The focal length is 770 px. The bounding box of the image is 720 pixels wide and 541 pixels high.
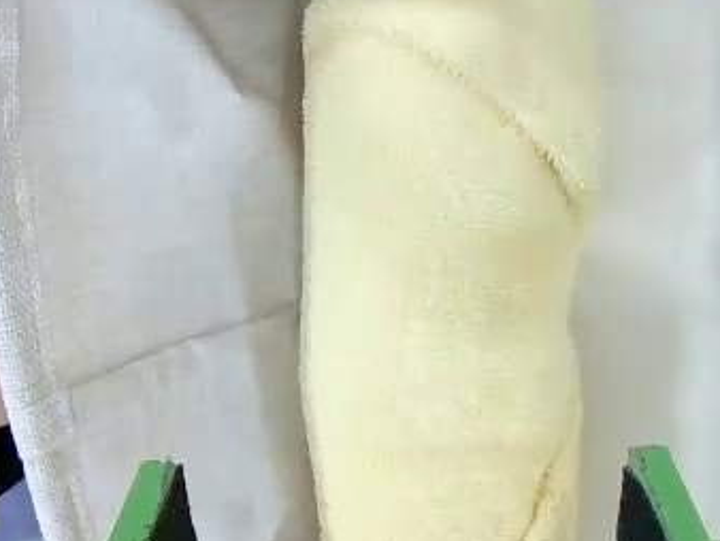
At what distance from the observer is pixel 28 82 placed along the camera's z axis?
165 millimetres

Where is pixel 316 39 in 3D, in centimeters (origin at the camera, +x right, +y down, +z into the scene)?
(-1.1, -5.8, 18.8)

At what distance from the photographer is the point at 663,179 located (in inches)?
8.59

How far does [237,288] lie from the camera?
0.23m

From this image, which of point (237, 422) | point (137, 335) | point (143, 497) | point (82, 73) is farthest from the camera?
point (237, 422)

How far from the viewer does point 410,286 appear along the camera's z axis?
18.7 centimetres

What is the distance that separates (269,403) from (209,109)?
0.10 m

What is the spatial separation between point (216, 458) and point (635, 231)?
0.15m

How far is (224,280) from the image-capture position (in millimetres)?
225

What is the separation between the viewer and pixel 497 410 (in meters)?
0.19

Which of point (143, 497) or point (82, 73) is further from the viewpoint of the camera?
point (82, 73)

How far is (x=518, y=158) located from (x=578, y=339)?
3.66 inches

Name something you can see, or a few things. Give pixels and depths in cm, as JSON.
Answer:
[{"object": "pale yellow towel", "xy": [450, 314], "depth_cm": 18.6}]

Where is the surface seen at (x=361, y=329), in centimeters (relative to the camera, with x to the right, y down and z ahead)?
(0.0, 1.5, 19.6)

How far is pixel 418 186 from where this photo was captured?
0.18 m

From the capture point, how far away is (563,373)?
195 millimetres

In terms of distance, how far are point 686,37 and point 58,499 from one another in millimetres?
214
